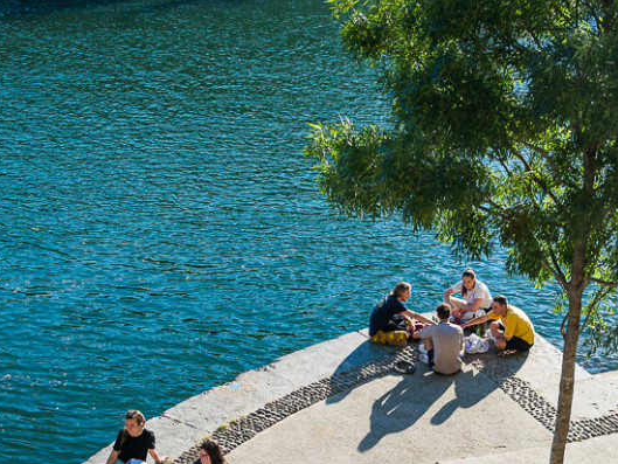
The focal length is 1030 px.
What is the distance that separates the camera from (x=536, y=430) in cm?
1461

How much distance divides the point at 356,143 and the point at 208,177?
18513 millimetres

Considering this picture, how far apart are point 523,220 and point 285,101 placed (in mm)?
27161

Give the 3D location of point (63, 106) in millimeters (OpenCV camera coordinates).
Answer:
(-8519, -4370, 36600)

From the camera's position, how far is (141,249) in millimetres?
24438

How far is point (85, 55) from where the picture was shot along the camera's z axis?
44168 millimetres

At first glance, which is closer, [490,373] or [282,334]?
[490,373]

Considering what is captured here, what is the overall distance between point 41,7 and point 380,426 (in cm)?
4426

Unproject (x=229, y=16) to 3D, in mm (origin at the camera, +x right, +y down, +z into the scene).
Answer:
(-3929, -10699, 51480)

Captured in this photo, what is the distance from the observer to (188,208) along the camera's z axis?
1061 inches

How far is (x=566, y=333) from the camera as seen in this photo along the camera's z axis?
11.2 meters

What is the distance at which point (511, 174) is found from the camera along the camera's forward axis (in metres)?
10.9

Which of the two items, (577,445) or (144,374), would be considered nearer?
(577,445)

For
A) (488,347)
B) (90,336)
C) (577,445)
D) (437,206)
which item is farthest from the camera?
(90,336)

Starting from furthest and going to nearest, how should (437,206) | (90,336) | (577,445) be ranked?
(90,336) > (577,445) > (437,206)

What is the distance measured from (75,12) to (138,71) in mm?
13397

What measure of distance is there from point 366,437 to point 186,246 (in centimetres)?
1107

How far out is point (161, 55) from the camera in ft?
145

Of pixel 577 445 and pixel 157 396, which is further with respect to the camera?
pixel 157 396

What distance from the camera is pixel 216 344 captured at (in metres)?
20.0

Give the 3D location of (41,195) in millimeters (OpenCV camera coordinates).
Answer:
(-7089, -974, 28042)

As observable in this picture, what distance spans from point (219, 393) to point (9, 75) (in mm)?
28433

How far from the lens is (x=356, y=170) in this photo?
1084 cm
